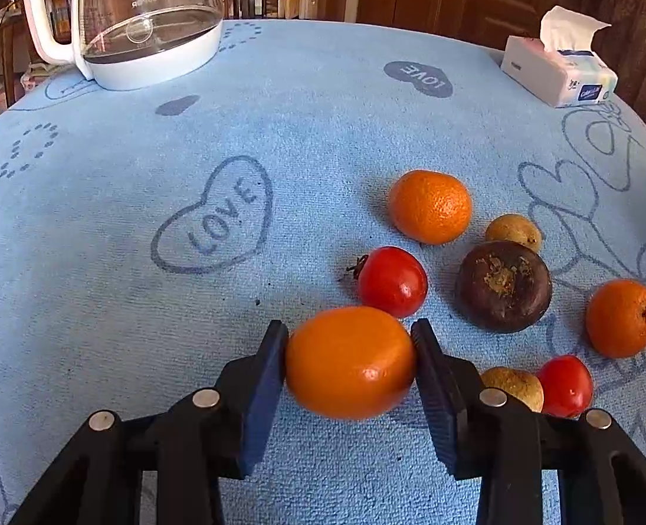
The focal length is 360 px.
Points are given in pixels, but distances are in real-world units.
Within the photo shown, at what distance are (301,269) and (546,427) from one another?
11.8 centimetres

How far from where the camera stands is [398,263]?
0.451 ft

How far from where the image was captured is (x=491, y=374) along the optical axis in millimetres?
118

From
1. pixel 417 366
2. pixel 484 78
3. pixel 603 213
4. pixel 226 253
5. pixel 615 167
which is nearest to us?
pixel 417 366

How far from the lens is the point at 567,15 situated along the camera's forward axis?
9.61 inches

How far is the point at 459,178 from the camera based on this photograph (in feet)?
0.667

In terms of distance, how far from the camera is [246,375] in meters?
0.091

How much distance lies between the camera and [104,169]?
0.193m

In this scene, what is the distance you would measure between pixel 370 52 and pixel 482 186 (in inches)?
8.33

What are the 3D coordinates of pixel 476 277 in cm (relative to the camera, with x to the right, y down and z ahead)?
(6.3, 0.7, 14.1)

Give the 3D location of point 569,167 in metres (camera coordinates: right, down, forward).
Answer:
(0.185, -0.069, 0.221)

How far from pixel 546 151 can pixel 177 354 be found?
0.274 m

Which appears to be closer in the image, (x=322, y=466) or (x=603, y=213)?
(x=322, y=466)

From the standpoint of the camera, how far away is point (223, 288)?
0.503ft

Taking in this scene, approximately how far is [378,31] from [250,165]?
290 millimetres

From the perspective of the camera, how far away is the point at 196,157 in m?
0.203

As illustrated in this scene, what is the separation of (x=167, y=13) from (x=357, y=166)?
22.0 cm

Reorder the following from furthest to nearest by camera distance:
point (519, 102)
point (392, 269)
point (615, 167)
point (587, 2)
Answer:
point (587, 2)
point (519, 102)
point (615, 167)
point (392, 269)

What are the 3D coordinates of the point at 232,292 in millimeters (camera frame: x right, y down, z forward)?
(-39, 13, 152)

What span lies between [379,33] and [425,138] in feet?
0.750

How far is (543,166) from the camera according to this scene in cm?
21.7

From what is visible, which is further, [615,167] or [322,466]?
[615,167]

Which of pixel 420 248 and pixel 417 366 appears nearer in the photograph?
pixel 417 366
